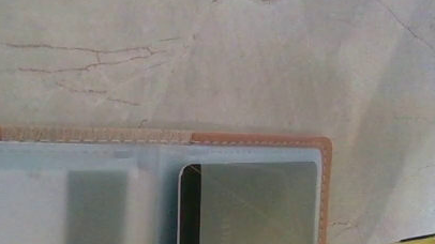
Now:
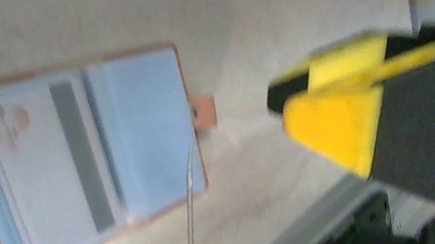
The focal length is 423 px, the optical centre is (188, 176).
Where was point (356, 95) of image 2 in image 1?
moved
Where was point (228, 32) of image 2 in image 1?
[409, 168]
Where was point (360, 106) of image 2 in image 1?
moved
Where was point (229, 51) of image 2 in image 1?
[403, 200]
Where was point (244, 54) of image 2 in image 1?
[418, 208]
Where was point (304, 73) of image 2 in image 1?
moved
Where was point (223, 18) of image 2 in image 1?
[409, 143]
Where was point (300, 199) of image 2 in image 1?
out of view
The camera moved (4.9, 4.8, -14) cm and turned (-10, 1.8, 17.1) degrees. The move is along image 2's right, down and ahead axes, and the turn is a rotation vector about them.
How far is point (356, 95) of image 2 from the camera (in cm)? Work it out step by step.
Same point in image 1: it moved, so can't triangulate
Estimated depth ~ 14.8 cm
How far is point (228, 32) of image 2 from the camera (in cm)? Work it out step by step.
Same point in image 1: (409, 168)
Lens distortion: small
Corrected for the turn = (409, 168) rotated by (10, -1.8, -17.1) degrees = (376, 30)
Disparity in x = 376 - 228 = 148 px
Pixels from centre = 376 - 188 = 188 px
Depth = (focal length * move right - pixels from centre * move ahead) / disparity = (423 * 4.9 - 188 * (-14)) / 148 = (2072.7 - (-2632)) / 148 = 4704.7 / 148 = 31.8 cm
